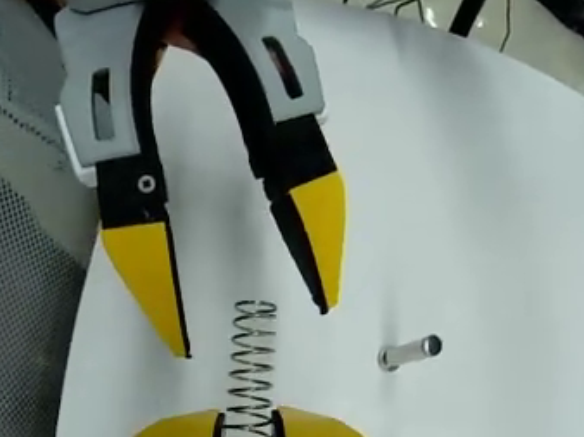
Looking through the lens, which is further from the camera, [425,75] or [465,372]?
[425,75]

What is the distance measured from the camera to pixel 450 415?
0.210 metres

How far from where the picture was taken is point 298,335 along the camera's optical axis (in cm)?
22.1

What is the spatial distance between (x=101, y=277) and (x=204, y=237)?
7.6 cm

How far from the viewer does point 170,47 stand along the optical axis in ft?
1.115

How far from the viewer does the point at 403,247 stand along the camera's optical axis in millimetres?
266

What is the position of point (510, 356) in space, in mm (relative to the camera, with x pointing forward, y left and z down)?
(238, -178, 101)

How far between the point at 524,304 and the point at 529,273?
1.27 inches

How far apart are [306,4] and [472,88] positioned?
23.2cm

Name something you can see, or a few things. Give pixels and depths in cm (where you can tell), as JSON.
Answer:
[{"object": "spring", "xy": [254, 372]}, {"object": "pin", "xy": [412, 353], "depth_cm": 18.5}]

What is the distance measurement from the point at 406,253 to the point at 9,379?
0.299 metres

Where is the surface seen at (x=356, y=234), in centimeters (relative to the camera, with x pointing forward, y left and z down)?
(26.4, -4.7, 1.1)

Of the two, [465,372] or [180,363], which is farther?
[465,372]

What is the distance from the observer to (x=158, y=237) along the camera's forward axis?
0.105 metres

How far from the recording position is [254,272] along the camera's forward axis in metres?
0.237

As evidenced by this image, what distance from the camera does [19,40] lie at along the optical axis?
170 mm

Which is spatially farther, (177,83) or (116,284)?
(177,83)

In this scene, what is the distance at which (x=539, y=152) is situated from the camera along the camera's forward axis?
0.367 metres
